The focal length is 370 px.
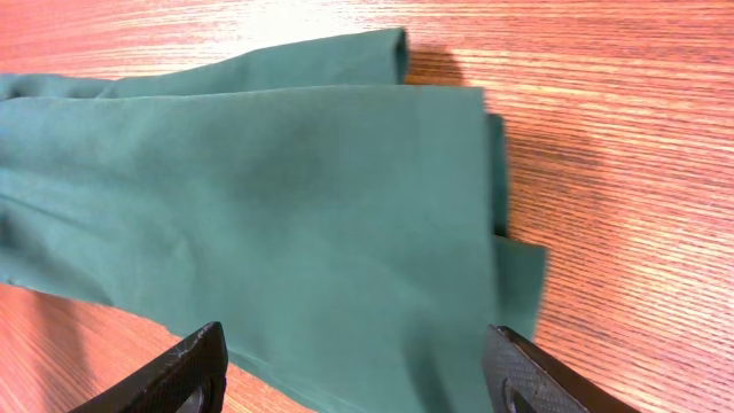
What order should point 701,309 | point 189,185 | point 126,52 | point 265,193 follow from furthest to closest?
point 126,52
point 189,185
point 265,193
point 701,309

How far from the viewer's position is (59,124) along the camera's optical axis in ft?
0.88

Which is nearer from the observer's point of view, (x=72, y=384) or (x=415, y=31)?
(x=415, y=31)

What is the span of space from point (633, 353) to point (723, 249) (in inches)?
1.76

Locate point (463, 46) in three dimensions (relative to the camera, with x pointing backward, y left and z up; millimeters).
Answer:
(-157, -43, 67)

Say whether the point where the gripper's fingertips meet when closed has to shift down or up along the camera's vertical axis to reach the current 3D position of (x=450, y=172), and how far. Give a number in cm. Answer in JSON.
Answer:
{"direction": "up", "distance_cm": 4.8}

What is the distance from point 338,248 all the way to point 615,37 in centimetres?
13.8

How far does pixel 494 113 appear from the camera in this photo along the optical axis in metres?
0.15

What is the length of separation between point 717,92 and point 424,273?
11.7 cm

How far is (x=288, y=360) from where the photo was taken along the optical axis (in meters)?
0.19

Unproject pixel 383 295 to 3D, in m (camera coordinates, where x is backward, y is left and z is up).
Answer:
(-0.168, -0.009, -0.041)

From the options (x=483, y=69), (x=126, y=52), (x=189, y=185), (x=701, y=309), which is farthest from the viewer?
(x=126, y=52)

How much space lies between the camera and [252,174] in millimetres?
195

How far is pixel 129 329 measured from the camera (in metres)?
0.28

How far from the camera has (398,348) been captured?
0.17m

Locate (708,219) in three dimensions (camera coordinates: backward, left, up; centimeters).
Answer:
(-12.0, -11.2, -0.5)

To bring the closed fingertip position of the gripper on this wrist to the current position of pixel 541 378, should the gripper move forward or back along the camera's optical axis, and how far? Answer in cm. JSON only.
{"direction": "back", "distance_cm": 2.7}

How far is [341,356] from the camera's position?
178 millimetres

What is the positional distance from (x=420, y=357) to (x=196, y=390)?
4.23 inches

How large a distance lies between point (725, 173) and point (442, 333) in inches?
4.40

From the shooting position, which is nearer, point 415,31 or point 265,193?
point 415,31

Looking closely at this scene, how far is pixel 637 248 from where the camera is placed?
5.08 inches

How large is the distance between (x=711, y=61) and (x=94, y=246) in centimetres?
35.8

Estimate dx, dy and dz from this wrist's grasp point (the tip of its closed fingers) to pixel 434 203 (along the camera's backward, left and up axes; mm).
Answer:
(-62, -30, 36)

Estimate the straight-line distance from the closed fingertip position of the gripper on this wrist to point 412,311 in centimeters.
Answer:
7.2

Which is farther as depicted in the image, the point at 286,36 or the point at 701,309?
the point at 286,36

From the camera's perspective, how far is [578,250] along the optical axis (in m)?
0.14
